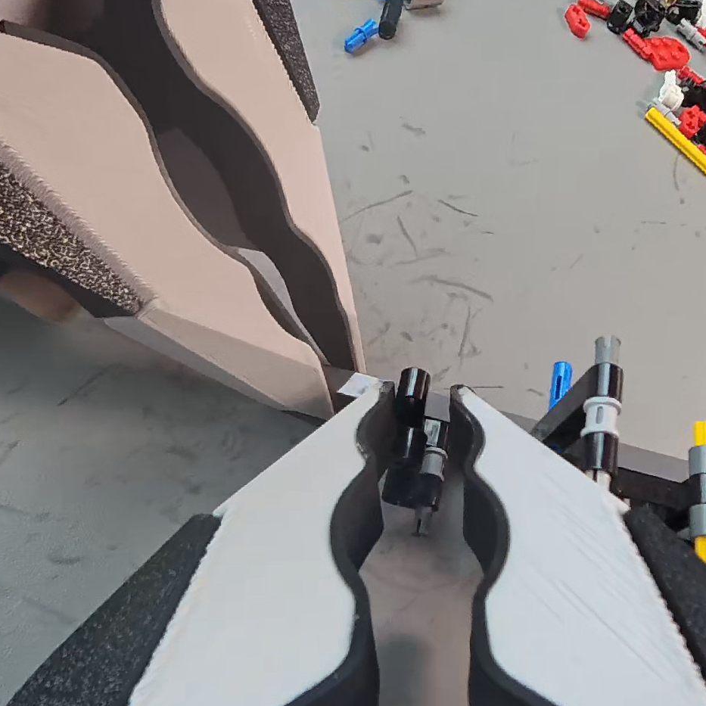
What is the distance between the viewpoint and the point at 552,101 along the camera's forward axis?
26.3 cm

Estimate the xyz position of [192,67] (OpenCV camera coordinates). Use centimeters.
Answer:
(-2.8, -5.1, 12.9)

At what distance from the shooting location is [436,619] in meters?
0.148

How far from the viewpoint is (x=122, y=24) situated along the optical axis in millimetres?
130

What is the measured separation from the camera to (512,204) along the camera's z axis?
0.229 m

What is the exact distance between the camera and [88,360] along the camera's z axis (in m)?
0.167

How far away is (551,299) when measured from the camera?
8.31 inches

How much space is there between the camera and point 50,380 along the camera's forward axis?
0.162 metres

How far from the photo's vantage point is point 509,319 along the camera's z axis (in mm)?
203

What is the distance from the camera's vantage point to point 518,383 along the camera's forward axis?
0.190m
